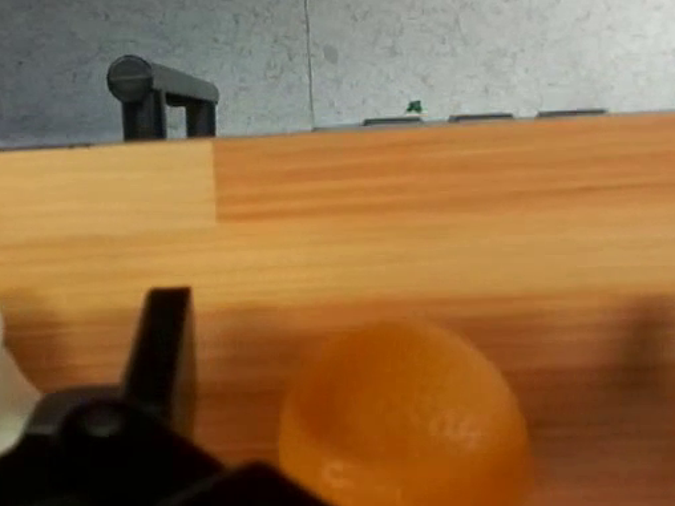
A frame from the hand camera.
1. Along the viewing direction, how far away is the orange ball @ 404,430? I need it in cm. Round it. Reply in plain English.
Measured from the camera, the orange ball @ 404,430 is 16cm away.
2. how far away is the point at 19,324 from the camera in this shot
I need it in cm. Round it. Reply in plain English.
From the viewpoint of this photo, the point at 19,324 is 19cm away.
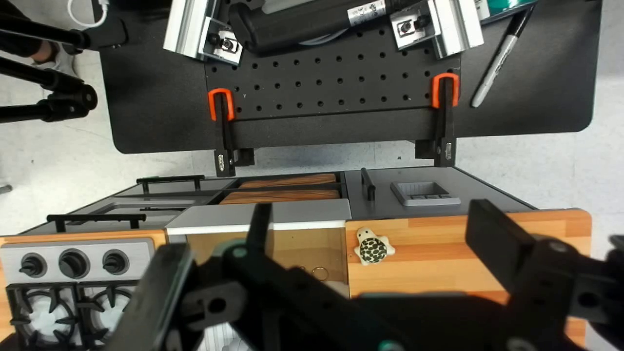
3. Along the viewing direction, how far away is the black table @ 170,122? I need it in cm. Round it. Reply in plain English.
Measured from the camera, the black table @ 170,122 is 48cm away.
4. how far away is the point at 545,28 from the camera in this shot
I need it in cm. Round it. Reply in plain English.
From the viewpoint of this photo, the point at 545,28 is 42cm away.
